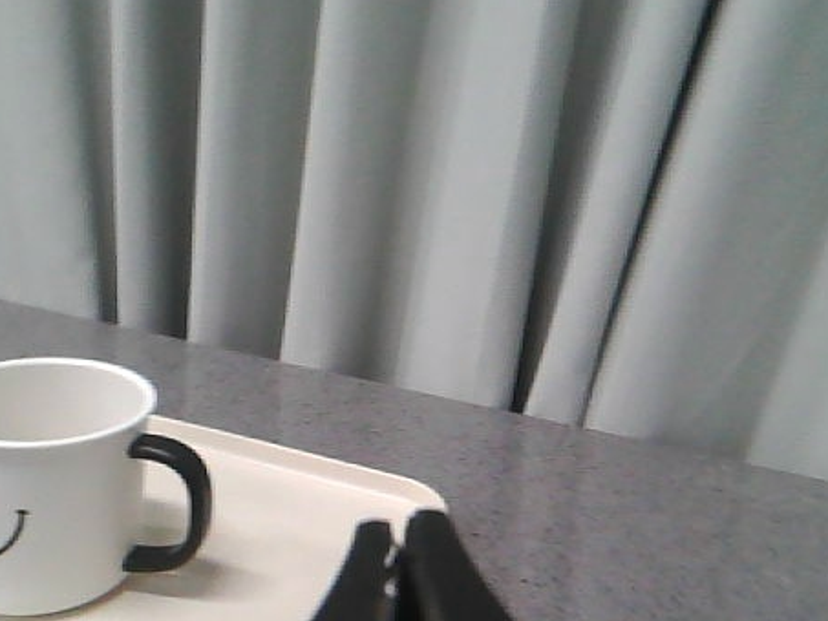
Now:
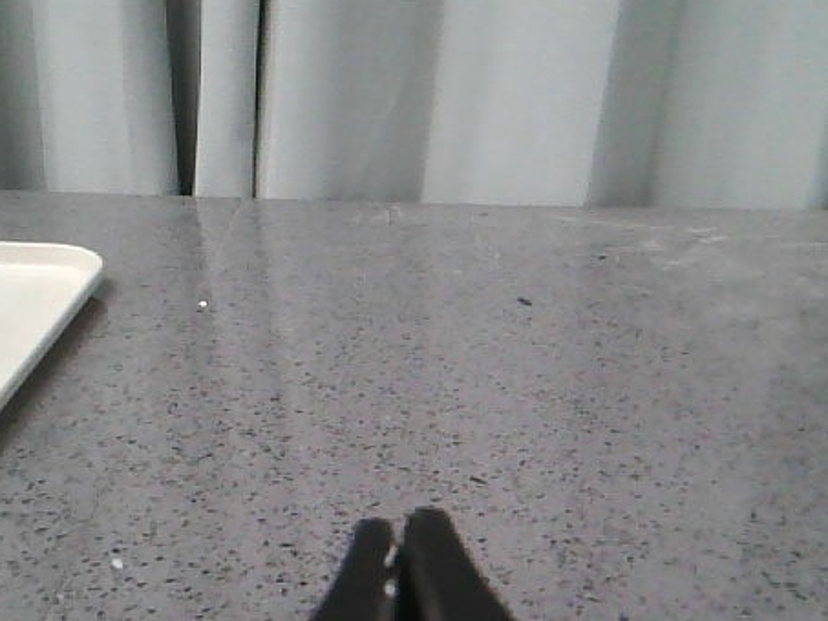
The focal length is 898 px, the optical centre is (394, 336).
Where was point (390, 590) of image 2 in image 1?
on the gripper
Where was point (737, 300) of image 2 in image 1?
out of view
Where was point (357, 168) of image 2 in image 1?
[692, 416]
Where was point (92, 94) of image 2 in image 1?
[455, 311]
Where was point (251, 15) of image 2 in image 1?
[616, 266]
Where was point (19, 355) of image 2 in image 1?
hidden
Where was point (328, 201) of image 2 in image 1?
[657, 445]
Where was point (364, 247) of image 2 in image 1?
[694, 522]
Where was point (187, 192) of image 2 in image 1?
[520, 405]
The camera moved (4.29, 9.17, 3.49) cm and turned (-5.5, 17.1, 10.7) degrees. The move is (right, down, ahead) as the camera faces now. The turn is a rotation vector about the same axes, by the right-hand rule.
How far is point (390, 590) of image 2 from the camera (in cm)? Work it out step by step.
Same point in image 1: it moves with the camera, so can't triangulate
Depth by eye ≈ 9.2 cm
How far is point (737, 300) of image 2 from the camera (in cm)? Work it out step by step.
Same point in image 1: out of view, so can't triangulate
Depth by eye ≈ 48.7 cm
